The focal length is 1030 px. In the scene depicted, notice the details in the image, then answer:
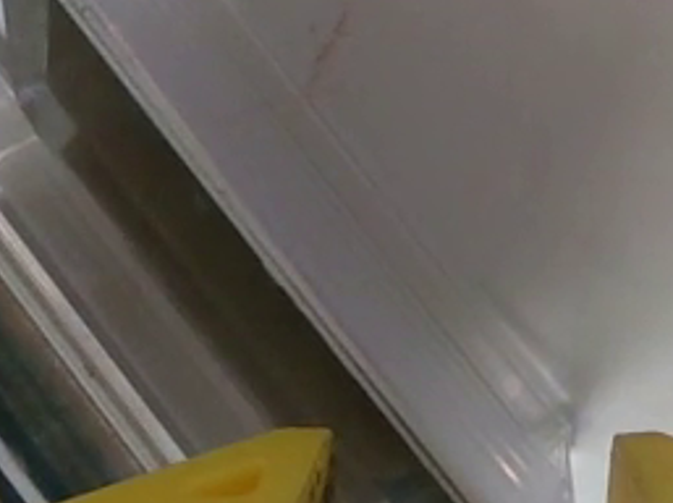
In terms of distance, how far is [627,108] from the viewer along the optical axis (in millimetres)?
143

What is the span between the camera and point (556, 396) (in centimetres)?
16.2

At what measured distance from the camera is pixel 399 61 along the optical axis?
15.6 cm

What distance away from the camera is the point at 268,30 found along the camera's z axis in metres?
0.164

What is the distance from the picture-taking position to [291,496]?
0.080m

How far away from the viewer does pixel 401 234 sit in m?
0.164

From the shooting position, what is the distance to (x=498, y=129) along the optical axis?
15.3 centimetres

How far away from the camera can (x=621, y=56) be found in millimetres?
141

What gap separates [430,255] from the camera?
164mm
